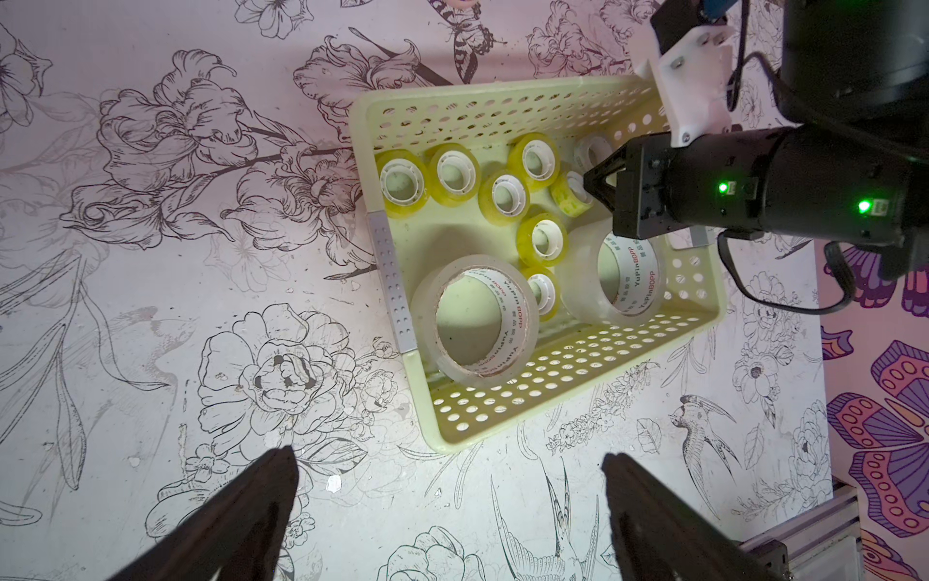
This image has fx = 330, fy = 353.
left or right of the jaws: the yellow tape roll at (404, 188)
Left
fingertips to the wide whitish tape roll at (611, 277), forward component along the gripper's pointing direction only in millimetres?
~241mm
How much approach distance remains between the fingertips and the yellow tape roll at (404, 188) in millimetres?
~215mm
Is the wide whitish tape roll at (611, 277) to the gripper's left or to its right?
Right
